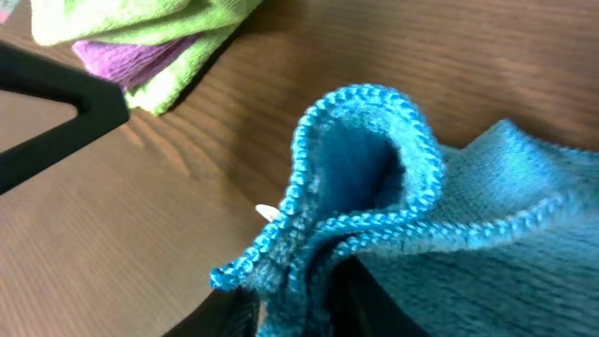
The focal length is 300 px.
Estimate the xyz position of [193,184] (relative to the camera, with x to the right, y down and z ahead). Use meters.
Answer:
(-0.072, 0.012, 0.211)

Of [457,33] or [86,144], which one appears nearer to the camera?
[86,144]

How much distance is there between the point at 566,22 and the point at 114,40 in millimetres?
269

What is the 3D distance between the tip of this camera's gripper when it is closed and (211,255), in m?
0.109

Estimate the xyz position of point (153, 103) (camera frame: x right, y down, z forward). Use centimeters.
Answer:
(-11.2, -5.0, 23.7)

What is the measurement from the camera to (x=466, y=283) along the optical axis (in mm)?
126

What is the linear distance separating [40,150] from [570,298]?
189mm

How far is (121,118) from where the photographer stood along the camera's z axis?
0.115m

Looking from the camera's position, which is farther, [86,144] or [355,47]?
[355,47]

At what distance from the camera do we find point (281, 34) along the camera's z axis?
22.3 cm

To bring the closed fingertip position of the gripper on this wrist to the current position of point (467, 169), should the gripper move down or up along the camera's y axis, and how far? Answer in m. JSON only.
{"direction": "up", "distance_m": 0.034}

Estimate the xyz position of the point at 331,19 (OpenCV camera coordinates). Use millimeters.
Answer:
(24, -102, 209)

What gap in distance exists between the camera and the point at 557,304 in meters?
0.113

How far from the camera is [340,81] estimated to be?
190 millimetres

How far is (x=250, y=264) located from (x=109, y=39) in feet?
0.706

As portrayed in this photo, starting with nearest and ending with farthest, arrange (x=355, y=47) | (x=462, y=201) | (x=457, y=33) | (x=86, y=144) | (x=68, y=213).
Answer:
(x=86, y=144) → (x=462, y=201) → (x=457, y=33) → (x=355, y=47) → (x=68, y=213)

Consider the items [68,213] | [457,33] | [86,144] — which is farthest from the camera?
[68,213]

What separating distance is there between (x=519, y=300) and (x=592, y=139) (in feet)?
0.252

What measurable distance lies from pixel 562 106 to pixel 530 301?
0.293 ft

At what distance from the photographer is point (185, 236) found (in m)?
0.200

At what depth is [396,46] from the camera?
182 mm

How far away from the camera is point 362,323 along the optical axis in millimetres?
60

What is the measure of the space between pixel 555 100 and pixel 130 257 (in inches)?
10.51

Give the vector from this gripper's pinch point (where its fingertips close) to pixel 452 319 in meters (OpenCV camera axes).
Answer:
(0.064, 0.028, 0.029)

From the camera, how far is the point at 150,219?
0.712 ft

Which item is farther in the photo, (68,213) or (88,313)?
(68,213)

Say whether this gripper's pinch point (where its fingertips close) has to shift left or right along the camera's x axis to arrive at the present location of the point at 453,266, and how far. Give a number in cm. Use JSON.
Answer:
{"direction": "right", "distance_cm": 6.7}
